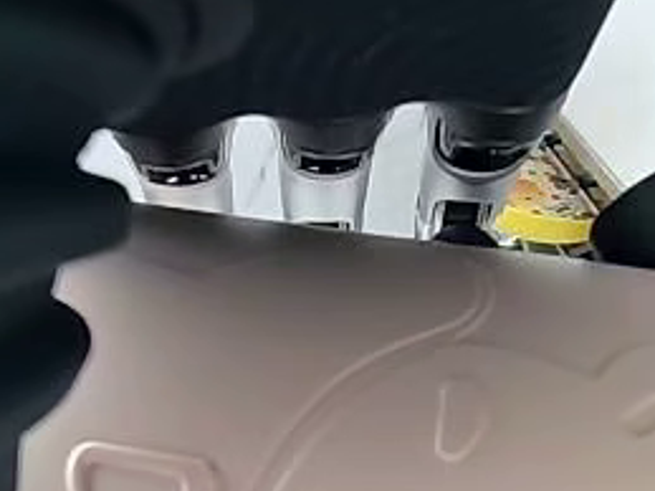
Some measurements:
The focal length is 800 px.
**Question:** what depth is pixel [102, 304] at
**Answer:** 88 millimeters

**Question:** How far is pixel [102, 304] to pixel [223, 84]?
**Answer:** 27 millimeters

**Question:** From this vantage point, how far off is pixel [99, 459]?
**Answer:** 81 millimeters

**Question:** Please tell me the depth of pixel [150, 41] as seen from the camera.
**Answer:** 63 millimeters

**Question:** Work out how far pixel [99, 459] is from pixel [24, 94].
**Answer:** 42 millimeters

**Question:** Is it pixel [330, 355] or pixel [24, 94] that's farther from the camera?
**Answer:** pixel [330, 355]

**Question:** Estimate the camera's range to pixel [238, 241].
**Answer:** 95 millimeters

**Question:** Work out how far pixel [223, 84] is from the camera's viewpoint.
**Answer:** 83 millimeters

